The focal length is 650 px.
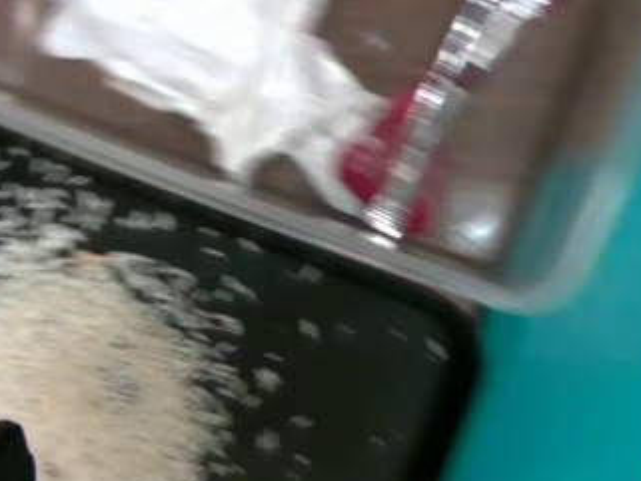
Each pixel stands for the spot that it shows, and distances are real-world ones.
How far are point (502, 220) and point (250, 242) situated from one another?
0.112 meters

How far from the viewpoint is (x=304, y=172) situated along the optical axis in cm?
28.6

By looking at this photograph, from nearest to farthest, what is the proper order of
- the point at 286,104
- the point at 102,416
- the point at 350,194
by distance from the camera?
the point at 286,104
the point at 350,194
the point at 102,416

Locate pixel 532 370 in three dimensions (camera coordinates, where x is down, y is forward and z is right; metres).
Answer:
(0.055, 0.274, 0.091)

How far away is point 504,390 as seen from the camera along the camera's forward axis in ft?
0.903

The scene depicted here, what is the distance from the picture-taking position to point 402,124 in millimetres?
262

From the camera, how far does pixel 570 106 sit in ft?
0.888

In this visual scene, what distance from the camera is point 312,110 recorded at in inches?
10.16

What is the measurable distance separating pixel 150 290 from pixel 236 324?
0.043m

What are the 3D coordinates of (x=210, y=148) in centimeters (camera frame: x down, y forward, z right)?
(-4.2, 30.0, -5.0)

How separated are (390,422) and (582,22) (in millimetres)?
194

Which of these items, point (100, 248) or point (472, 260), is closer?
point (472, 260)

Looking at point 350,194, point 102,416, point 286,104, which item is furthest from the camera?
point 102,416

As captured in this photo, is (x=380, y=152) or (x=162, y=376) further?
(x=162, y=376)

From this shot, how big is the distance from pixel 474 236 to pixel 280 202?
0.086 meters

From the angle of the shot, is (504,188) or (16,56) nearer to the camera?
(504,188)

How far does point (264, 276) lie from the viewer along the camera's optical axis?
0.294m

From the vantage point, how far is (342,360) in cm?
28.7

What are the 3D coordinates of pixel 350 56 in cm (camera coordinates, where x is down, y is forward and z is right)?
(-8.4, 29.4, 1.4)

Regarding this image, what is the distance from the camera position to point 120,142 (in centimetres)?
30.6

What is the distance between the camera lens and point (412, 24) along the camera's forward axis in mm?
291

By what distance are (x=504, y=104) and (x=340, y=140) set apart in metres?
0.075

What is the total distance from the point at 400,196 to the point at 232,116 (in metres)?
0.075
